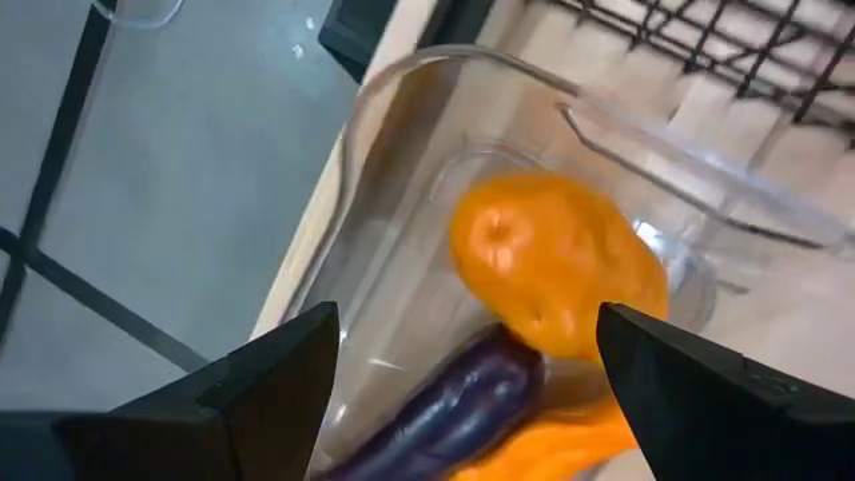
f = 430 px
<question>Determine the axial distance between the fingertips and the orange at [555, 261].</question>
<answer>That'd be 4.9 centimeters.</answer>
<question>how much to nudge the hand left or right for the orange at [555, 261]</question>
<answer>Maybe 3.5 centimeters right.</answer>
